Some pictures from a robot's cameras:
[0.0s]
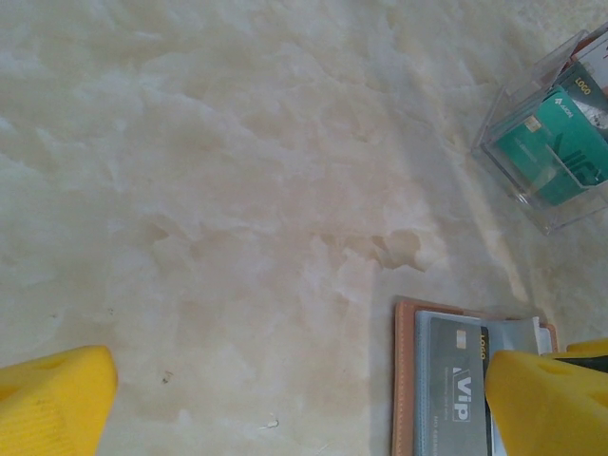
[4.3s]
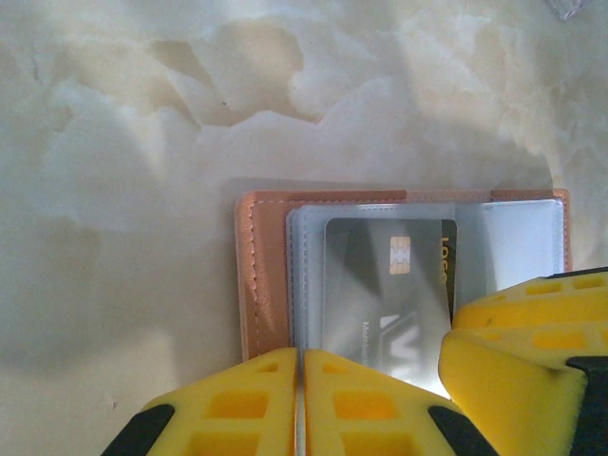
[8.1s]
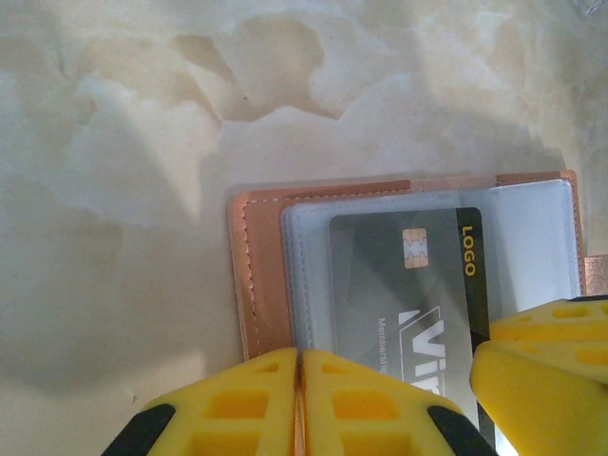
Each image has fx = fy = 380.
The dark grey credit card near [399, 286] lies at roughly 103mm from the camera.
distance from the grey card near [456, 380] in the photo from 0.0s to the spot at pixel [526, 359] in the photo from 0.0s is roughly 163mm
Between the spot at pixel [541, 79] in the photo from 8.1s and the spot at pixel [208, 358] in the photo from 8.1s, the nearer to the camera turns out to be the spot at pixel [208, 358] in the photo from 8.1s.
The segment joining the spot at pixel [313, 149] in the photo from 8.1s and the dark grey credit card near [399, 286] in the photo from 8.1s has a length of 45mm.
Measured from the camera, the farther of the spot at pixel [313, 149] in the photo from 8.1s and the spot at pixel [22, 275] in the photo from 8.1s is the spot at pixel [313, 149] in the photo from 8.1s.
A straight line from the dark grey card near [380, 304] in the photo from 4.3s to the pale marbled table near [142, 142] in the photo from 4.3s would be 74mm long.
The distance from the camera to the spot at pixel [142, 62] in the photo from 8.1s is 81mm.
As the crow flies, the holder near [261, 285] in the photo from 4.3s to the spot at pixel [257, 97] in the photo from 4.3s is 49mm.
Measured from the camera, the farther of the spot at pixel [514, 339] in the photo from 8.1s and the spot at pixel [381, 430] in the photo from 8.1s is the spot at pixel [514, 339] in the photo from 8.1s.
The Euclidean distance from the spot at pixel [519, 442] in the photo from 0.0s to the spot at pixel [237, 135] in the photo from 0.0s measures 182mm.
